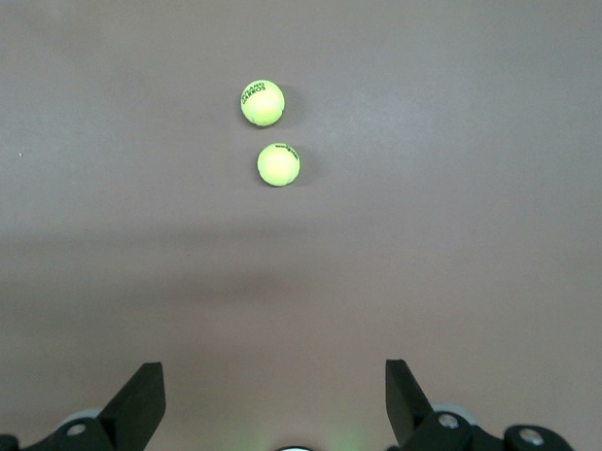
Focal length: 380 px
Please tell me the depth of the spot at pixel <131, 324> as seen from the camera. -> 69.3 cm.
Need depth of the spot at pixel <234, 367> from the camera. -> 70.2 cm.
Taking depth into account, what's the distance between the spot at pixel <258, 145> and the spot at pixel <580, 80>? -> 53.2 cm.
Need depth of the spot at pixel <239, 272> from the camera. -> 67.2 cm.
